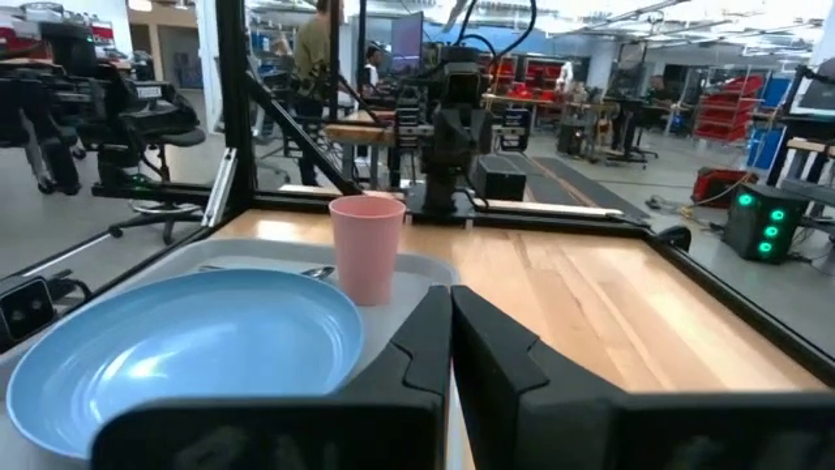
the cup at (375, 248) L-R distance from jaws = 5.6 centimetres left
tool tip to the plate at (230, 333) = 34.6 centimetres
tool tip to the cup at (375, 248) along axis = 31.0 centimetres
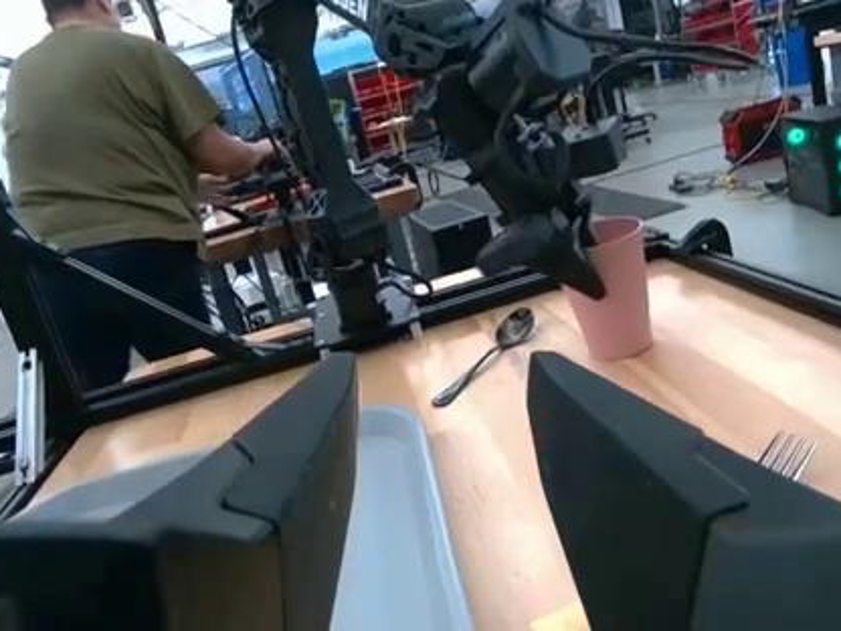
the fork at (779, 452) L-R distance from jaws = 22.5 centimetres right
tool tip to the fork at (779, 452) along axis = 23.1 centimetres
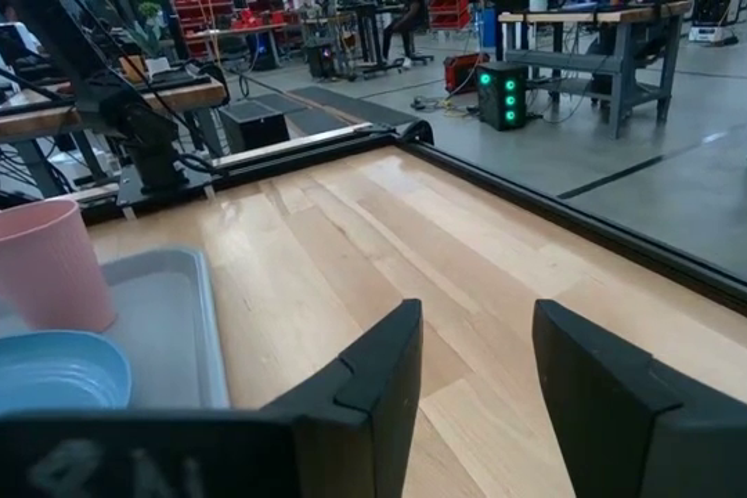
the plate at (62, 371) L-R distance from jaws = 29.3 centimetres left
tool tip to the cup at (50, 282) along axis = 21.5 centimetres
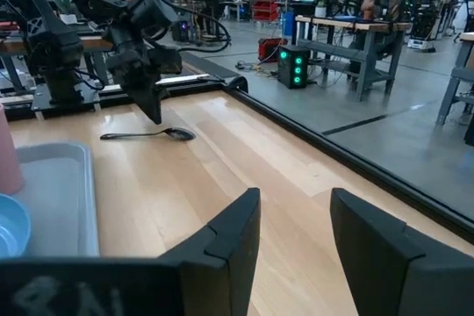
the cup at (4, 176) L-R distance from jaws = 33.8 centimetres left
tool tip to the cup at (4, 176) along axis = 21.8 centimetres
